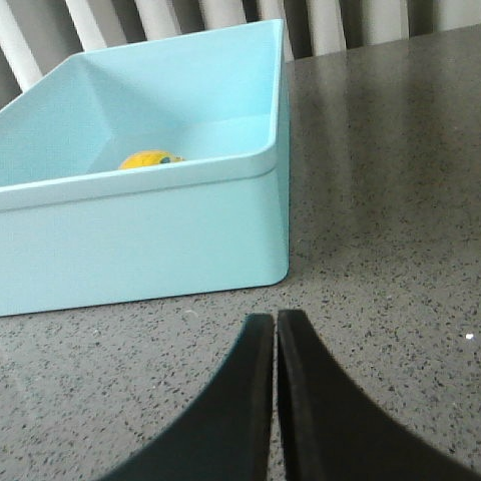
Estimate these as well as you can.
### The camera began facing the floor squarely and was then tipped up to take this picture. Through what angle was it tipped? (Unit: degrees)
55°

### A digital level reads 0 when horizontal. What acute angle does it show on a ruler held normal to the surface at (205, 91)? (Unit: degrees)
1°

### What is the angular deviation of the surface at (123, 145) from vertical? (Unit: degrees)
88°

